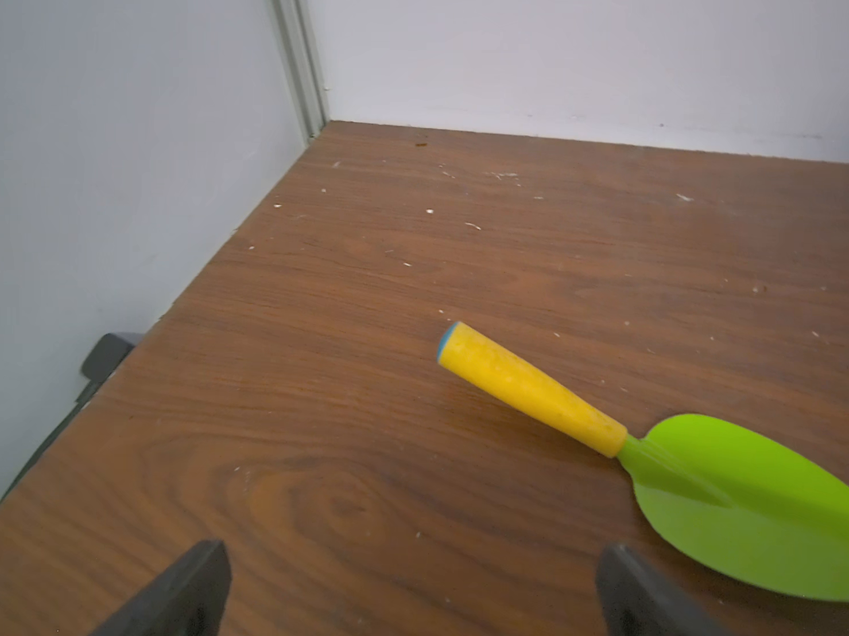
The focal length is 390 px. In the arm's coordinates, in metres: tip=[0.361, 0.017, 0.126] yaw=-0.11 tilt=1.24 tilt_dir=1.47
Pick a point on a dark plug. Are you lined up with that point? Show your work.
Dark plug: pixel (108, 355)
Where the gripper would land if lowered vertically: (415, 627)
Error right in the image ≈ -0.221 m
Error up in the image ≈ 0.156 m
Image right, in the arm's axes = (cos(yaw), sin(yaw)) = (cos(-0.11), sin(-0.11)) = (0.994, -0.110)
Image up, in the arm's axes = (-sin(yaw), cos(yaw)) = (0.110, 0.994)
Move = error right × image right + error up × image up = -0.221 × (0.994, -0.110) + 0.156 × (0.110, 0.994) = (-0.203, 0.179) m
Goal = tip + move = (0.361, 0.017) + (-0.203, 0.179) = (0.158, 0.196) m
Distance to move = √((-0.203)² + 0.179²) = 0.271 m
Lined up (within 0.02 m)? 0.271 ≥ 0.02, so no
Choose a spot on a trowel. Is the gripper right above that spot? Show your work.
Trowel: pixel (691, 482)
Where the gripper would land if lowered vertically: (415, 627)
Error right in the image ≈ 0.139 m
Error up in the image ≈ 0.054 m
Image right, in the arm's axes = (cos(yaw), sin(yaw)) = (cos(-0.11), sin(-0.11)) = (0.994, -0.110)
Image up, in the arm's axes = (-sin(yaw), cos(yaw)) = (0.110, 0.994)
Move = error right × image right + error up × image up = 0.139 × (0.994, -0.110) + 0.054 × (0.110, 0.994) = (0.144, 0.038) m
Goal = tip + move = (0.361, 0.017) + (0.144, 0.038) = (0.505, 0.055) m
Distance to move = √(0.144² + 0.038²) = 0.149 m
Lined up (within 0.02 m)? 0.149 ≥ 0.02, so no
